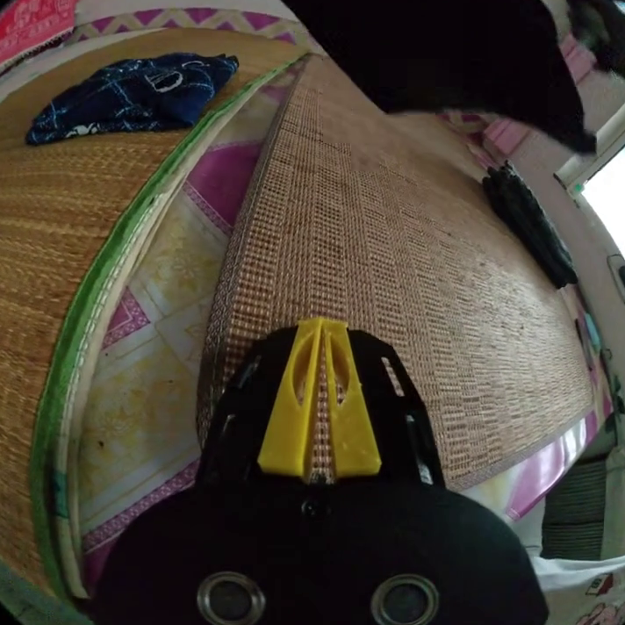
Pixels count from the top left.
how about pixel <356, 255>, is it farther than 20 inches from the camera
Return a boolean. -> False
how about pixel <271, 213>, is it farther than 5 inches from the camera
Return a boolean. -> True
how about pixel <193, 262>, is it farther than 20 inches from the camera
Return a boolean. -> False
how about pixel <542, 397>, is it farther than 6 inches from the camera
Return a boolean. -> True
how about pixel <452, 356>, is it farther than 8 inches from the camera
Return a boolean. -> True
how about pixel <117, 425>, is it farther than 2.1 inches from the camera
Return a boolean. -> True
